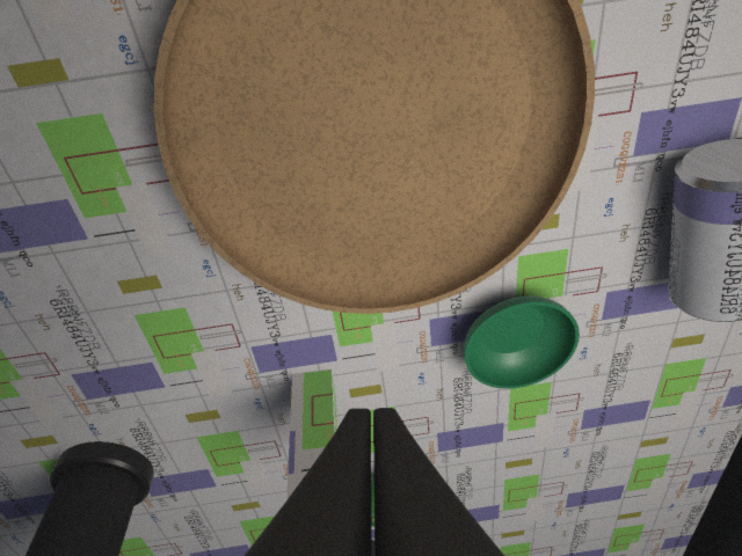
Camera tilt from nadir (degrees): 35
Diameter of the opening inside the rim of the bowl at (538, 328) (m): 0.091
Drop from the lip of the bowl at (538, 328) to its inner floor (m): 0.023
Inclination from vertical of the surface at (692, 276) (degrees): 25
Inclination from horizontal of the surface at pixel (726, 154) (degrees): 90
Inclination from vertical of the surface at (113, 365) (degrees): 90
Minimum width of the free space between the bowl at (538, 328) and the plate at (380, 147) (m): 0.037
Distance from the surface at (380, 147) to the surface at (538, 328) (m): 0.220
